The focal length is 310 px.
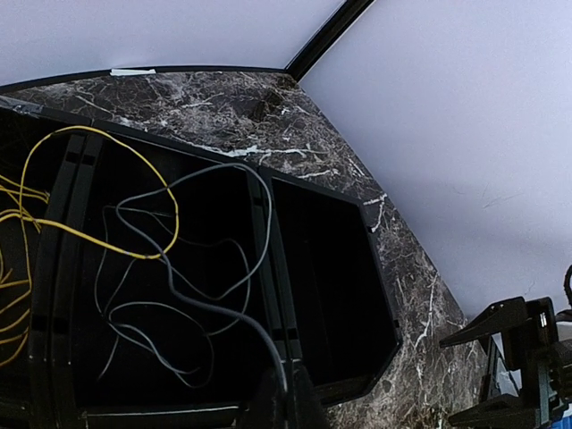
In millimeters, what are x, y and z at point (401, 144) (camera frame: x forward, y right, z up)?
(551, 238, 138)

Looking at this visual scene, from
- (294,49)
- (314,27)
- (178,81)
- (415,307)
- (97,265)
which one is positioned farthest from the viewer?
(294,49)

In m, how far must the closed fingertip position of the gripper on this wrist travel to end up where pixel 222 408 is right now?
0.092

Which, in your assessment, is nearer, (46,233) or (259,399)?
(259,399)

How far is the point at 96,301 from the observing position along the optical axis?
0.176 meters

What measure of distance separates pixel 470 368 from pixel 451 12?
635mm

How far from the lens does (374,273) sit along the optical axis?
0.255 m

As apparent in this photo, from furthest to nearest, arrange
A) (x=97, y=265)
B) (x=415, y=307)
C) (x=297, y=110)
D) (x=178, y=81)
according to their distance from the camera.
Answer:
(x=297, y=110), (x=415, y=307), (x=178, y=81), (x=97, y=265)

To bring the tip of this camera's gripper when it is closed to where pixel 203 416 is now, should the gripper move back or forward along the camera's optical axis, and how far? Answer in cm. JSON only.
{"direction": "forward", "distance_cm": 5.4}

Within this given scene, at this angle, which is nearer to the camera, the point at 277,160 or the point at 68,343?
the point at 68,343

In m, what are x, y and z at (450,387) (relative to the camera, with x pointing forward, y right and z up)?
(0.363, 0.261, -0.259)

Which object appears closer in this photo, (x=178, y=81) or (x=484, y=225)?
(x=178, y=81)

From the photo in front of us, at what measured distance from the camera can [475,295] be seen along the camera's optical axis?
0.543m

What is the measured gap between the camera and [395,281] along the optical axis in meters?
0.405

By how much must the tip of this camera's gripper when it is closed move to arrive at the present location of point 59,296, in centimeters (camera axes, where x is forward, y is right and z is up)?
(1.3, -9.6, 2.0)

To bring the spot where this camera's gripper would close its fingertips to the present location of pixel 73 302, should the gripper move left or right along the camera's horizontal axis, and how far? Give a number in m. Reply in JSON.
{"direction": "left", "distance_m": 0.091}

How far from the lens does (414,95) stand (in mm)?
503

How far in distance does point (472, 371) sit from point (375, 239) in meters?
0.318

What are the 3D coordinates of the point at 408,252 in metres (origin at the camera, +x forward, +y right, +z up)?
(0.470, 0.213, -0.060)

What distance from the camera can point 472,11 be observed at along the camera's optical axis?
37.9 cm

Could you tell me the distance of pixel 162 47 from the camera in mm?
346

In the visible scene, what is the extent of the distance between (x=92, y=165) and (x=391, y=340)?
0.247 meters

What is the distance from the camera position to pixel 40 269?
105 millimetres

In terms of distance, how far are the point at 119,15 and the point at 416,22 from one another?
0.489 m

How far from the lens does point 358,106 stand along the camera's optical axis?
1.889 feet

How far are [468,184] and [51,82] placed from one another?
64.9 cm

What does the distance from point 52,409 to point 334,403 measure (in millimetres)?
198
